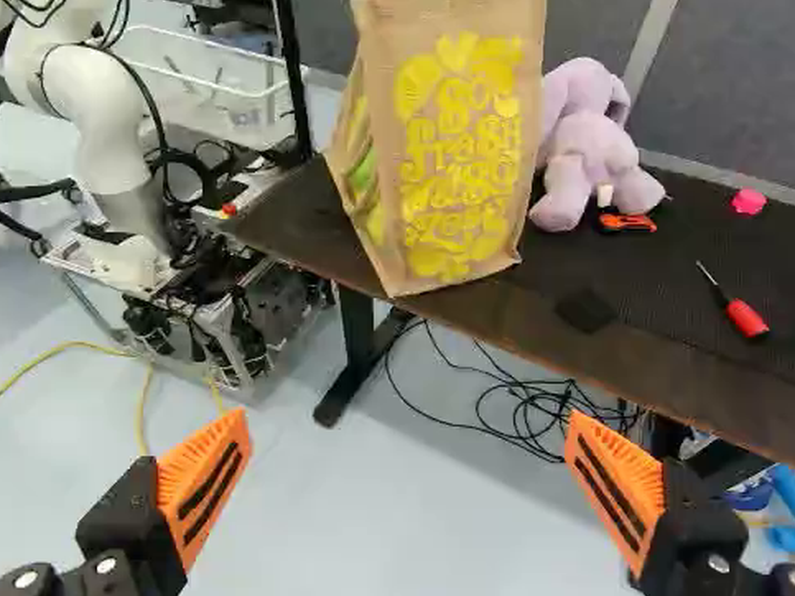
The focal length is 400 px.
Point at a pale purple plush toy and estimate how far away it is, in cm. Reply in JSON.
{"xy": [588, 152], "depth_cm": 63.5}
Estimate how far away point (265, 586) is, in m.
0.88
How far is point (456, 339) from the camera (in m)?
1.35
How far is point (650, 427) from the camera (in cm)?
113.3
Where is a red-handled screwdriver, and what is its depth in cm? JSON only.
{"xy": [743, 315], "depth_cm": 54.3}
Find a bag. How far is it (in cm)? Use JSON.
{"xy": [432, 155], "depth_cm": 44.8}
